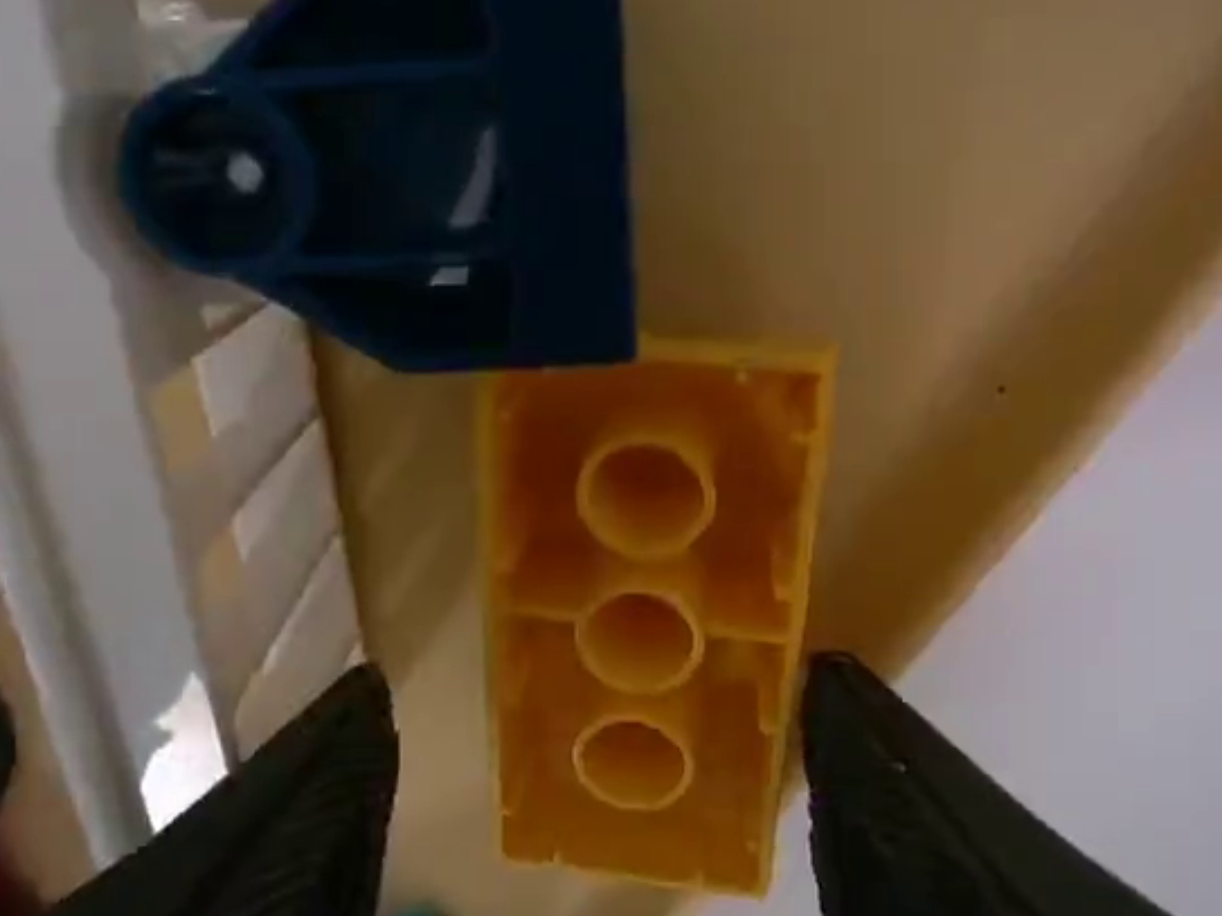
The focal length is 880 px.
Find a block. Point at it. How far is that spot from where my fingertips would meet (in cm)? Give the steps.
Where the fingertips would meet: pixel (602, 705), depth ≈ 9.5 cm
Block: pixel (651, 489), depth ≈ 8.8 cm
Forward = object depth - fingertip depth = 8.8 - 9.5 = -0.7 cm
Right of the fingertips ≈ 0.5 cm
Down from the fingertips ≈ -2.4 cm
Straight-line distance = √(forward² + right² + down²) = √((-0.7)² + 0.5² + (-2.4)²) = 2.5 cm
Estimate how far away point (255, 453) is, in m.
0.09
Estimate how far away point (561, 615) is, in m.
0.09
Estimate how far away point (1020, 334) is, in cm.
9.4
